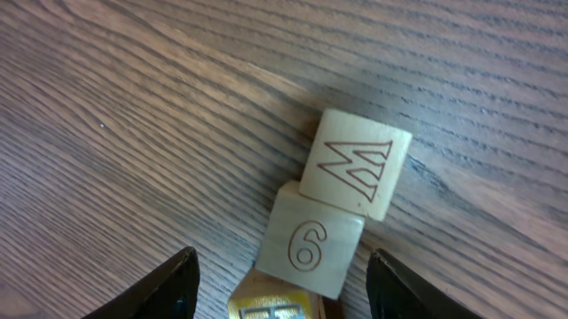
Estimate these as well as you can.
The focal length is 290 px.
- How deep is the pale block seen at (359, 147) relative to the fingertips, in the gripper's pointing direction? Reply in plain English.
- In the gripper's forward direction, the gap from the tips to the pale block seen at (359, 147) measures 1.4 cm.
- How should the TCP move vertically in its camera image, up or down, to point straight at the pale block seen at (359, 147)? Reply in plain English.
- In the wrist camera frame, the gripper points at the pale block seen at (359, 147) by going up.
- How far across, left or right, is the pale block seen at (359, 147) from the jaws? Reply in plain English.
- Centering the tool tip on the pale block seen at (359, 147) calls for a sideways translation of 2.5 cm right.
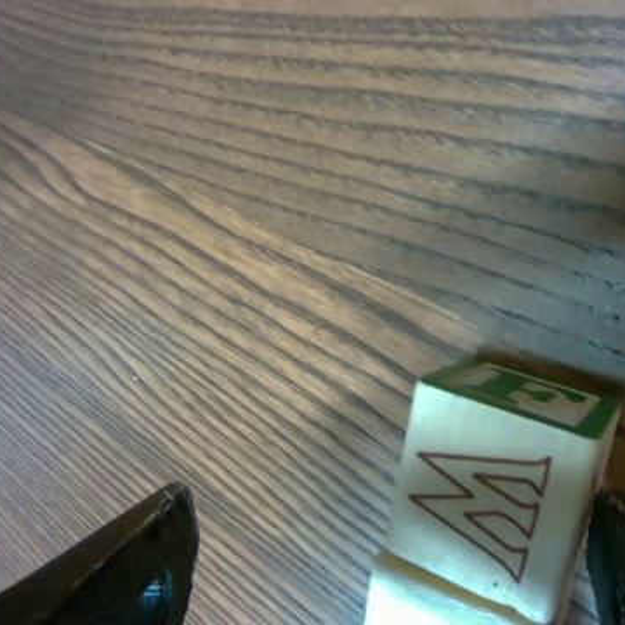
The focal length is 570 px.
- How should the TCP move vertically in its camera image, up or down, to point straight at the pale block seen at (511, 433)? Reply in plain English.
- In the wrist camera frame, the gripper points at the pale block seen at (511, 433) by going up.
- How far across, left or right, is the pale block seen at (511, 433) from the jaws? Reply in plain English.
- Centering the tool tip on the pale block seen at (511, 433) calls for a sideways translation of 1.9 cm right.
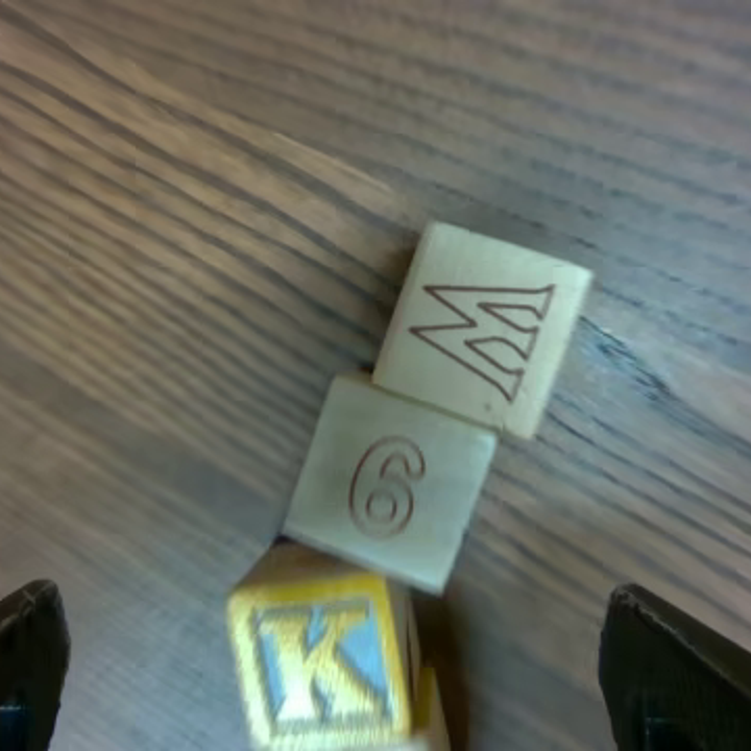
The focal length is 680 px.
- How should the TCP move vertically in its camera image, up or down, to point straight at the pale block seen at (491, 299)? Reply in plain English.
- In the wrist camera frame, the gripper points at the pale block seen at (491, 299) by going up.
- How far across, left or right, is the pale block seen at (491, 299) from the jaws? Reply in plain English.
- Centering the tool tip on the pale block seen at (491, 299) calls for a sideways translation of 2.7 cm right.
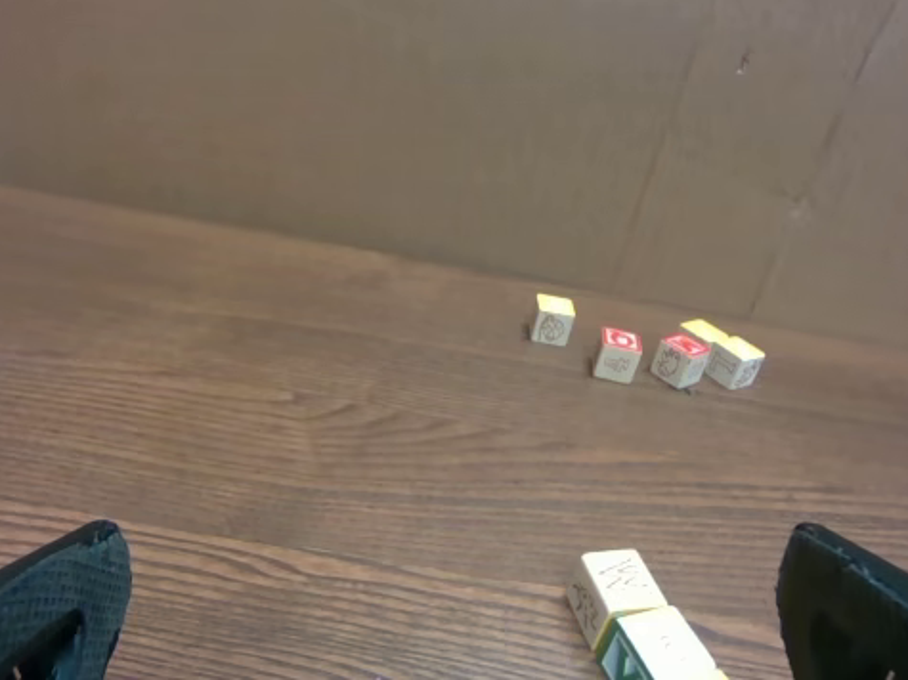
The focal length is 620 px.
- How should the TCP move vertically in its camera image, up or down, to point straight at the pale block seen at (610, 587)? Reply in plain English.
- In the wrist camera frame, the gripper points at the pale block seen at (610, 587) by going down.
- How far across, left or right, is the pale block seen at (610, 587) from the jaws? Reply in plain English.
- Centering the tool tip on the pale block seen at (610, 587) calls for a sideways translation of 7.2 cm right.
